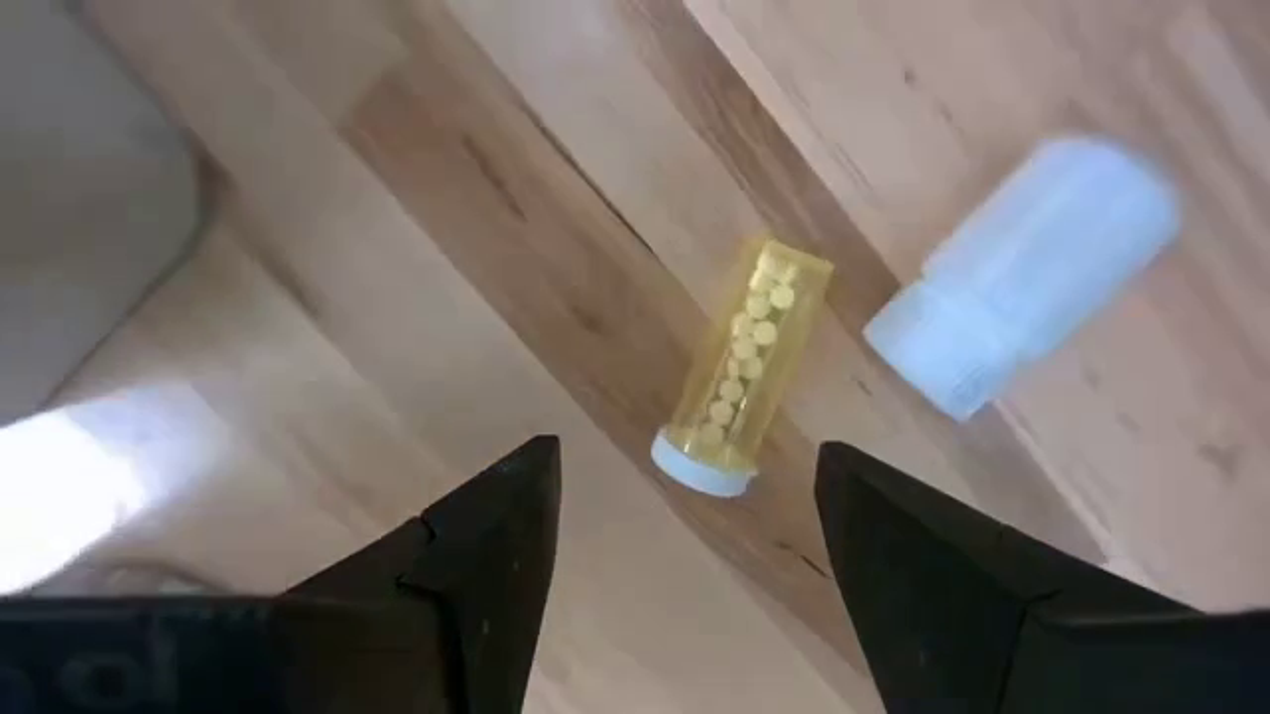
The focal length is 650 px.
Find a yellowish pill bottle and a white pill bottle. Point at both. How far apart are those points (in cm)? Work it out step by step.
Yellowish pill bottle: pixel (745, 367), depth ≈ 18.1 cm
White pill bottle: pixel (1022, 268), depth ≈ 14.7 cm
Offset in the image plane ≈ 6.3 cm
Depth offset = 18.1 - 14.7 = 3.4 cm
Straight-line distance = sqrt(offset in the image plane^2 + depth offset^2) = sqrt(6.3^2 + 3.4^2) = 7.2 cm
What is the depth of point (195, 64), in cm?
17.6
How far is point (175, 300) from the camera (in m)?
0.192
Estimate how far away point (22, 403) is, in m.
0.189
